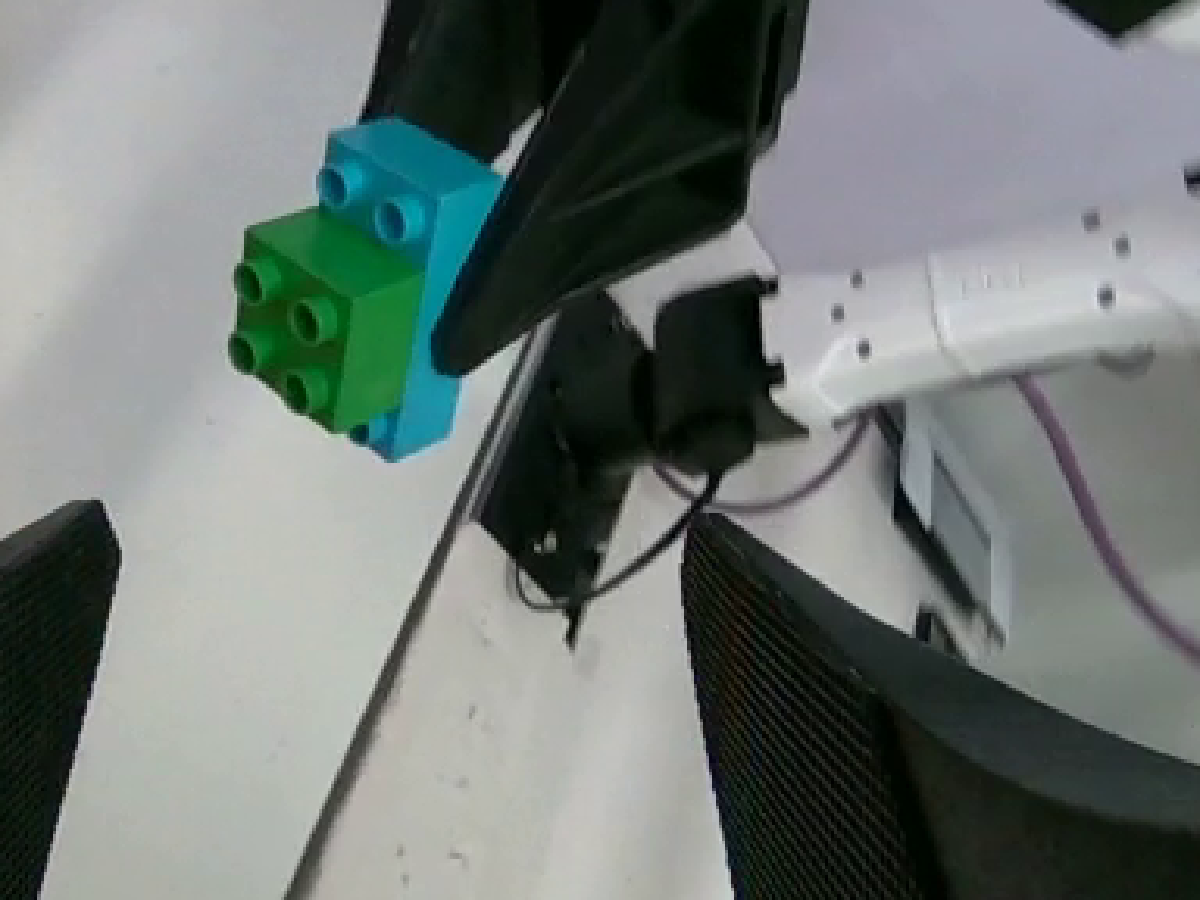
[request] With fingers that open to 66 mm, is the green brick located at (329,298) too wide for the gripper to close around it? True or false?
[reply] False.
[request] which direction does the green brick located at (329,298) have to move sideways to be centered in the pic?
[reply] right
